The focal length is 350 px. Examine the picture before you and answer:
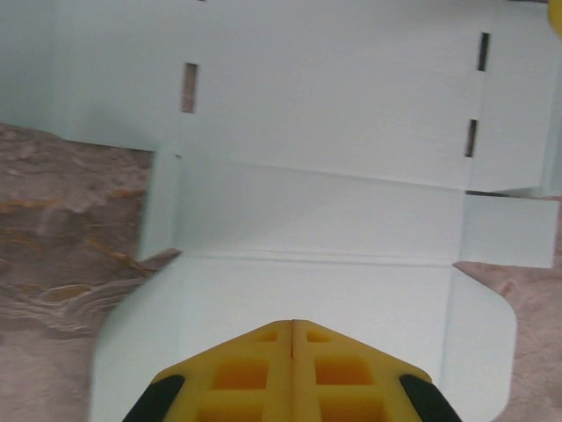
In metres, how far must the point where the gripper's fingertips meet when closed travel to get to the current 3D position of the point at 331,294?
0.077

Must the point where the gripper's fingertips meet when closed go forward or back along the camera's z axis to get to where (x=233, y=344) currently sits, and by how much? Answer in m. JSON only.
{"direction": "back", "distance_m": 0.017}

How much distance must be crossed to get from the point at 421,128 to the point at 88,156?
0.507 feet

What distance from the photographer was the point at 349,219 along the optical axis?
16.8cm

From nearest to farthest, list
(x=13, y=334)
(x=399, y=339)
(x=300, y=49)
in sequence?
(x=13, y=334), (x=300, y=49), (x=399, y=339)

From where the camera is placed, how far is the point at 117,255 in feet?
0.456

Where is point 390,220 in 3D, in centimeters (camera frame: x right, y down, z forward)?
(5.3, 0.4, 17.4)

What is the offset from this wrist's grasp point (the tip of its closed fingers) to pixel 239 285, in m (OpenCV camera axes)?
(-0.022, -0.002, 0.061)

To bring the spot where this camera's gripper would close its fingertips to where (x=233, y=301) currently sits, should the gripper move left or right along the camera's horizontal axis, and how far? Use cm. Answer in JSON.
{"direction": "left", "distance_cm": 2.5}

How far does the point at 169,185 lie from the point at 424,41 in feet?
0.475

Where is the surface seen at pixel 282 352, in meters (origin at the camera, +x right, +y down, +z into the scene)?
(-0.001, 0.029, 0.071)

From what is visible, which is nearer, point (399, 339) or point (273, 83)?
point (273, 83)

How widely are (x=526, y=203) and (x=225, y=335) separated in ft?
0.606

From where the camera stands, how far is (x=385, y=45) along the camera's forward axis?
16.8cm

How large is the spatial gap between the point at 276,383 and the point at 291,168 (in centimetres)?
10.9

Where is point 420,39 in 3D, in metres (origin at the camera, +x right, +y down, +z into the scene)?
(0.069, -0.088, 0.174)

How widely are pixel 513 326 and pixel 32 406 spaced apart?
244 millimetres

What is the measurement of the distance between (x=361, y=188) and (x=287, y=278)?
2.21 inches

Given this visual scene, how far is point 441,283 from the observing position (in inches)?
7.32

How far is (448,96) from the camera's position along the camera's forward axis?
0.181 metres

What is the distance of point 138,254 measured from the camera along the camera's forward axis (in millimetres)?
141

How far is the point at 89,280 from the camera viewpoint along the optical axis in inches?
5.37

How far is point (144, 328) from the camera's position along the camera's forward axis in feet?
0.471

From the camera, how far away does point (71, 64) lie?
0.428ft

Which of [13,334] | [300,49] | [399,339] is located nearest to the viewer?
[13,334]

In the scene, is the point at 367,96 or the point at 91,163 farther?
the point at 367,96

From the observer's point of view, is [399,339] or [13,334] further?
[399,339]
